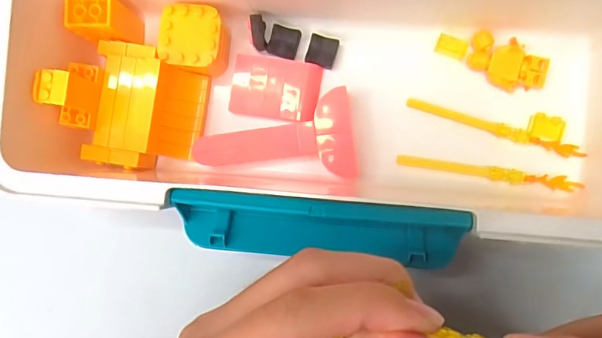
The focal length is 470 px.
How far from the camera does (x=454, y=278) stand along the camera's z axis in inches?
9.86

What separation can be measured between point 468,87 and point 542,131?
0.143 ft

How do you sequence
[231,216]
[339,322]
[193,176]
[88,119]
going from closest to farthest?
[339,322] < [231,216] < [88,119] < [193,176]

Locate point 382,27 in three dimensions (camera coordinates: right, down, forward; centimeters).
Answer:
(4.5, -7.7, 25.7)

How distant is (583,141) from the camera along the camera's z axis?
0.805 ft

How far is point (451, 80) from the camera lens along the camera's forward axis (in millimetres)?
255

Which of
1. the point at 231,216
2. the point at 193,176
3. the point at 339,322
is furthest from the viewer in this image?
the point at 193,176

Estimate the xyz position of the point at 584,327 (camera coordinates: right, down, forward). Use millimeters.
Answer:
(92, 51, 153)

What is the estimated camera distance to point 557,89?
0.801ft

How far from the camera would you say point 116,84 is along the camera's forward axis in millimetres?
243

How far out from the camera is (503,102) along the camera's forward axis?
0.828 ft

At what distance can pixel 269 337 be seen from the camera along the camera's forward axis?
0.135 m

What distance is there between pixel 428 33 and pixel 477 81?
0.120 feet

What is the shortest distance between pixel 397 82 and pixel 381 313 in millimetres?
153

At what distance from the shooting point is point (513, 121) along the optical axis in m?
0.251

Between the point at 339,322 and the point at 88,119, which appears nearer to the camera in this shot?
the point at 339,322

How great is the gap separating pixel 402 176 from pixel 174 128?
0.126 meters

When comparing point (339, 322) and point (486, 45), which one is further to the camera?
point (486, 45)

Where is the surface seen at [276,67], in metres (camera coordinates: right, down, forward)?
(-0.013, -0.056, 0.261)

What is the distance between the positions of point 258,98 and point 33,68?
0.358 feet

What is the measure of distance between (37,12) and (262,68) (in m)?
0.111

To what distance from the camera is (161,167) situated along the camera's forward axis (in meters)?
0.271

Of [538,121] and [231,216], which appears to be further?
[538,121]
